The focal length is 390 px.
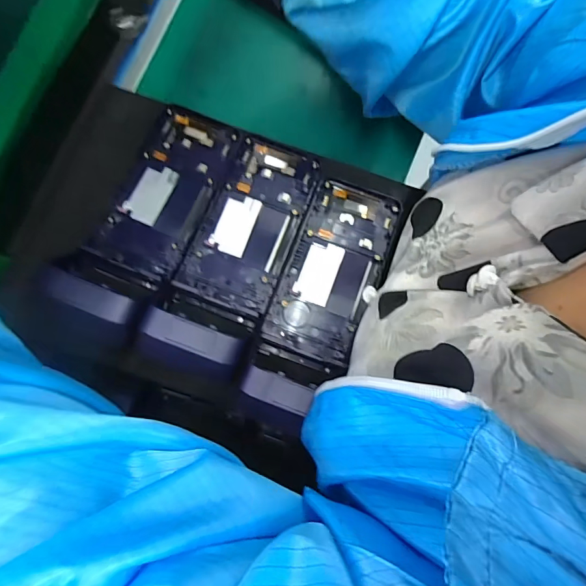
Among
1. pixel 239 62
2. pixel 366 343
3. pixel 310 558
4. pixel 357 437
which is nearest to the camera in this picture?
pixel 310 558

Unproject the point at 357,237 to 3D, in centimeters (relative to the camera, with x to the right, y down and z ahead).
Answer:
(5.9, -5.1, 35.7)

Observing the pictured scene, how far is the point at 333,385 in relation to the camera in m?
0.220

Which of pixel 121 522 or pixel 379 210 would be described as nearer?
pixel 121 522

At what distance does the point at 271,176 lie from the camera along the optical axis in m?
0.364

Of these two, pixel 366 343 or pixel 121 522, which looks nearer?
pixel 121 522

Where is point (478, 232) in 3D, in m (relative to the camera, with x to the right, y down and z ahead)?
(0.107, -0.035, 0.222)

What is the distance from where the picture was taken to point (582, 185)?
0.177 m

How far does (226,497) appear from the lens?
0.561 feet

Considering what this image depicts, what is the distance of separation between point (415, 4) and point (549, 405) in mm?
257

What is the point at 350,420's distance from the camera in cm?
20.9

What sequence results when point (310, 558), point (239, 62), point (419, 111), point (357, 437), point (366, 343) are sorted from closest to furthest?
point (310, 558)
point (357, 437)
point (366, 343)
point (419, 111)
point (239, 62)

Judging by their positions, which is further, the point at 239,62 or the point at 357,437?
the point at 239,62

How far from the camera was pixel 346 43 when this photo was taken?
0.279 metres

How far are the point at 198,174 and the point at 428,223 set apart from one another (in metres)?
0.215

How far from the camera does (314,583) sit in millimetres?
132

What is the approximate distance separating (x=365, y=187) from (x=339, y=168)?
0.031m

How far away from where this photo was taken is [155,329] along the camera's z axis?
0.935 ft

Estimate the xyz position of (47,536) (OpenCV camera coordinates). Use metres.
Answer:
(-0.096, 0.095, 0.151)

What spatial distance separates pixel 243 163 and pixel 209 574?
319mm

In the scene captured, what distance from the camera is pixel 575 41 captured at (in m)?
0.198

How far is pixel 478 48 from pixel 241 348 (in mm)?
284

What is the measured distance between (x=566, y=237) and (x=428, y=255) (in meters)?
0.084
